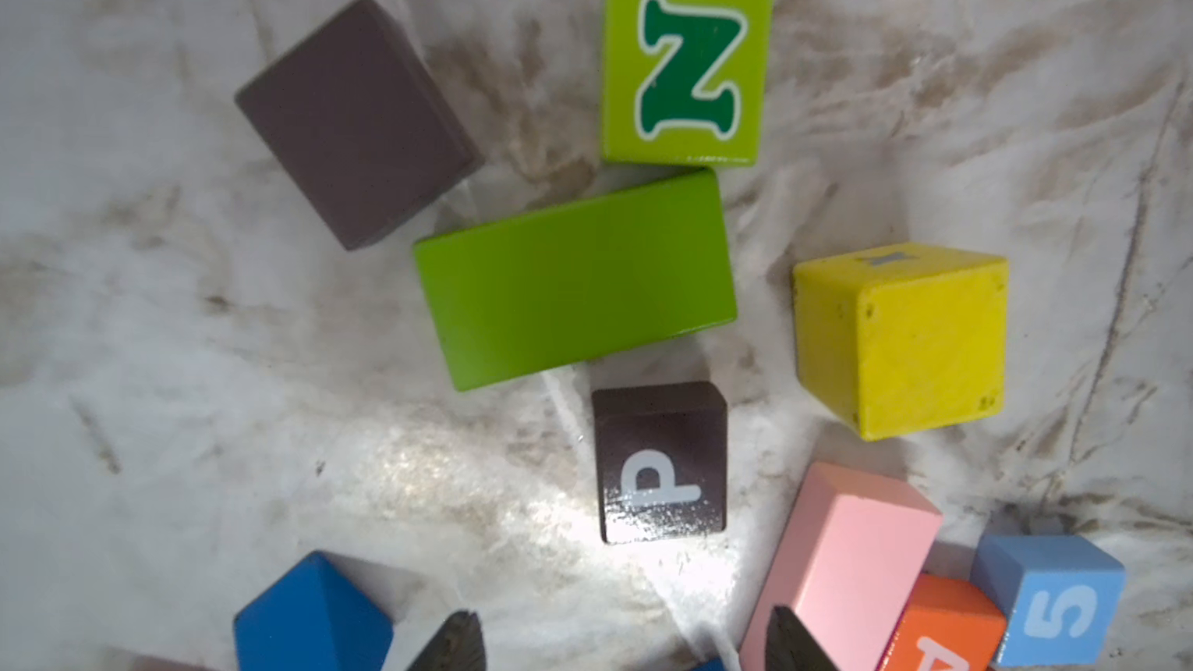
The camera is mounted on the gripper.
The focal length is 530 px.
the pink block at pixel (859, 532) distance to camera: 0.125 metres
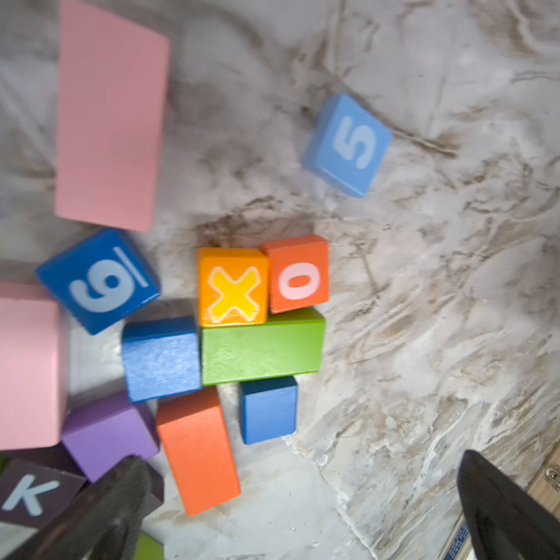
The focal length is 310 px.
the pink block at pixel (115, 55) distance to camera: 0.097 metres
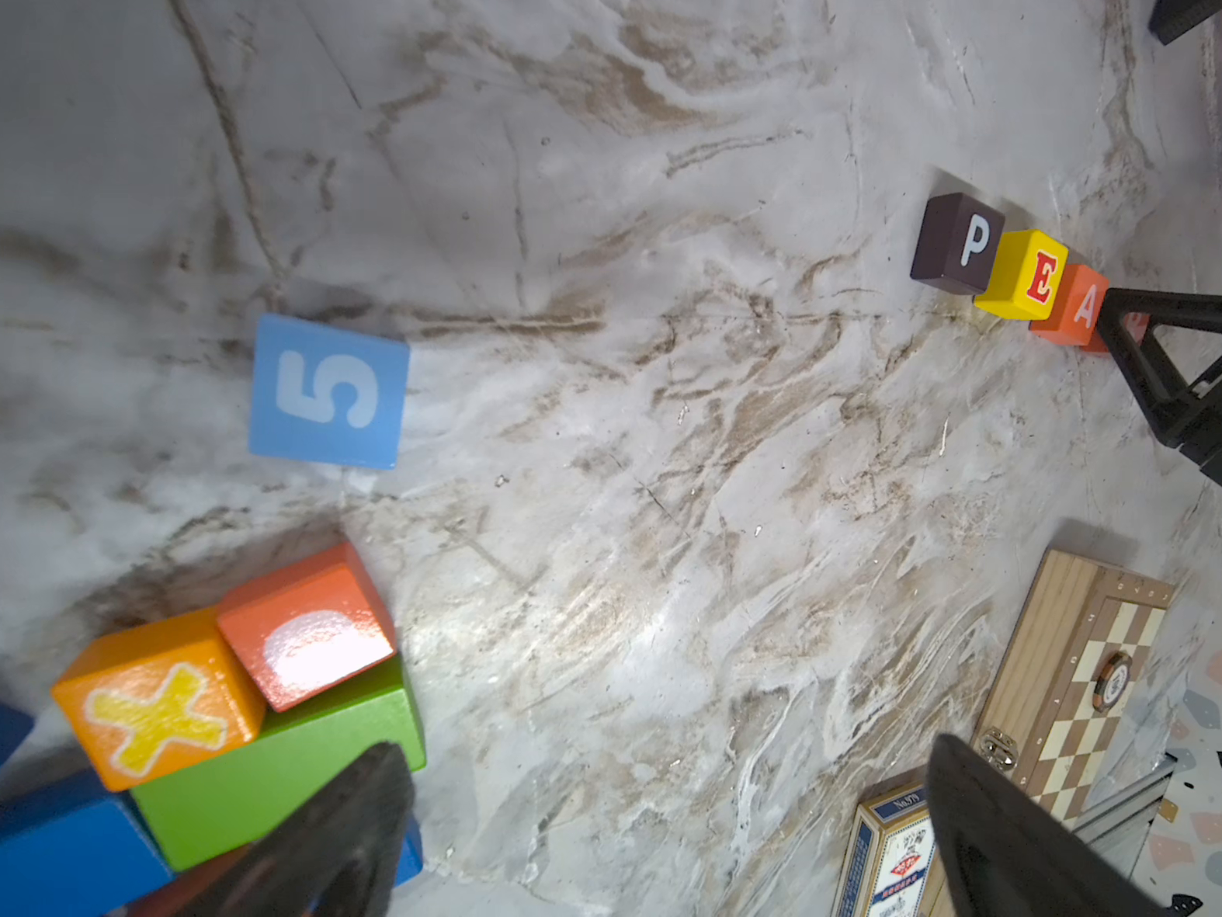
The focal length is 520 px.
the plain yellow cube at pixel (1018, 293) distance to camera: 0.220 metres
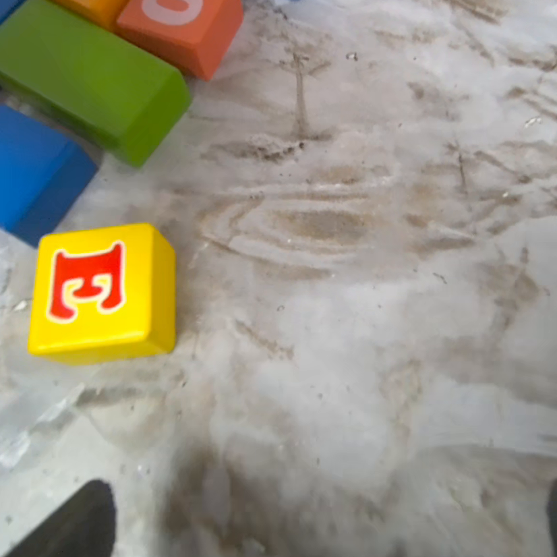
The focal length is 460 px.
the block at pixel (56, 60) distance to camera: 0.139 metres
